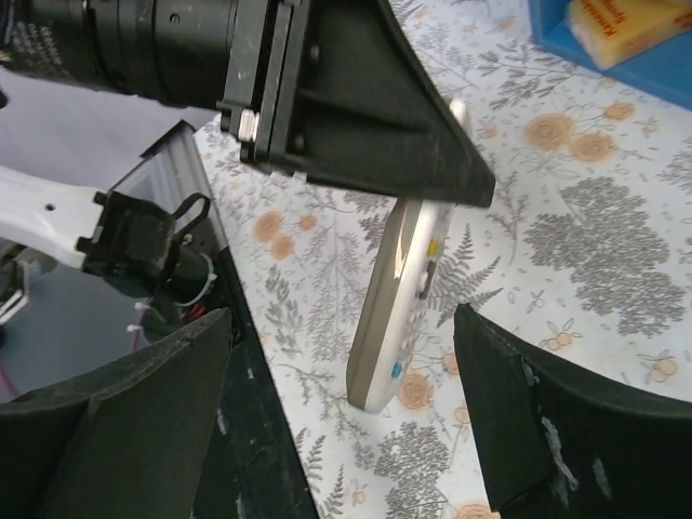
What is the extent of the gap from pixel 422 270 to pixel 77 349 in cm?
58.0

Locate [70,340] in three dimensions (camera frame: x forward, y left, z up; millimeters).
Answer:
(589, 386, -106)

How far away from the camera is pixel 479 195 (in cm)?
15.4

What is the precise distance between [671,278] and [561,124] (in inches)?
6.30

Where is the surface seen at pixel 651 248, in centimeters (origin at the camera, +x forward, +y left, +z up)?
(30.0, -21.8, 1.2)

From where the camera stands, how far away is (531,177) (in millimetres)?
364

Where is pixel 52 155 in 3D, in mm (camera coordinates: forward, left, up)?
(626, 439, 163)

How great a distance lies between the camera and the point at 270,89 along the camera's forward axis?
0.13m

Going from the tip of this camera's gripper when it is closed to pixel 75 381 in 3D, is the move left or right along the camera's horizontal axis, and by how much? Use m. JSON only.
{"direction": "left", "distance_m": 0.053}

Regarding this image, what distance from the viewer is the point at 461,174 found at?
15.2cm

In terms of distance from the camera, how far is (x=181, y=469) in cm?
10.4

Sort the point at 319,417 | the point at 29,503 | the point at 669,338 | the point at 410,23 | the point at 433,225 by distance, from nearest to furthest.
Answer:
the point at 29,503 → the point at 433,225 → the point at 669,338 → the point at 319,417 → the point at 410,23

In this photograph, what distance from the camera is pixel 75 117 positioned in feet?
1.97

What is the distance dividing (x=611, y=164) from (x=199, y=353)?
1.150 feet

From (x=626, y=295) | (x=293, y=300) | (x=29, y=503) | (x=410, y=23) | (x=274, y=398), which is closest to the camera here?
(x=29, y=503)

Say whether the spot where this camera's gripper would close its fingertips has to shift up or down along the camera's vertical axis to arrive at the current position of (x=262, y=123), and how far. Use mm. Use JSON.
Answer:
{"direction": "up", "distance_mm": 64}

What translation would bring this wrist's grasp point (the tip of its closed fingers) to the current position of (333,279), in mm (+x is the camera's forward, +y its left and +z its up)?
(268, 11, 4)

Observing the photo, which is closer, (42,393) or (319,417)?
(42,393)

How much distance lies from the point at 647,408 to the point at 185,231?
53.7 centimetres

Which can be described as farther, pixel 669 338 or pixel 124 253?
pixel 124 253

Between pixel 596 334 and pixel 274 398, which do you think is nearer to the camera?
pixel 596 334

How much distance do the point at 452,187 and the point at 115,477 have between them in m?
0.13

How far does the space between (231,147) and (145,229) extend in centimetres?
23.2

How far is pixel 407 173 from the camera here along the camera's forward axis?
15.0cm

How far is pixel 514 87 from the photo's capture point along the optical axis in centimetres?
40.9

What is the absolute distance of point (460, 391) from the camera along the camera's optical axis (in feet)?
1.05

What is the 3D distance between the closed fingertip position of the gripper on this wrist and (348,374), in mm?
38
